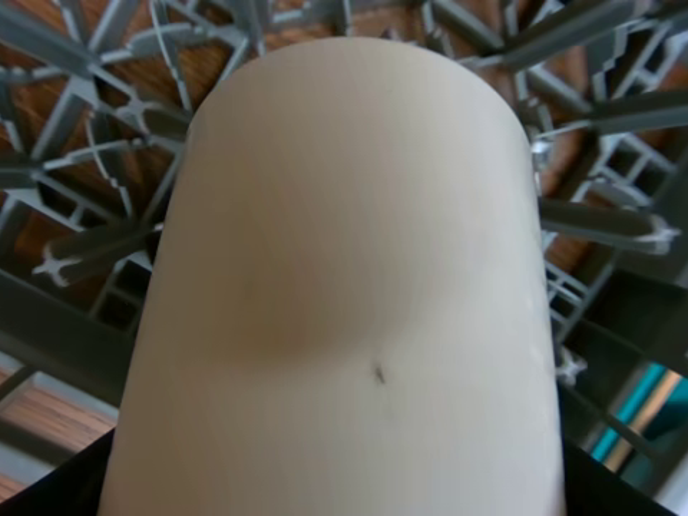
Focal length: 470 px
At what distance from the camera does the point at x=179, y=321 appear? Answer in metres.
0.068 metres
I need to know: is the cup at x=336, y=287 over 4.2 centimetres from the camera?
Yes
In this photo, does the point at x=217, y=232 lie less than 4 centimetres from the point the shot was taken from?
No
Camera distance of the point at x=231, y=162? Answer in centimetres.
7.7 centimetres
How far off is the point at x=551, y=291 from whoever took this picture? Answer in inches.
9.3 inches
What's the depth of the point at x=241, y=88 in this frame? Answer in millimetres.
84 millimetres
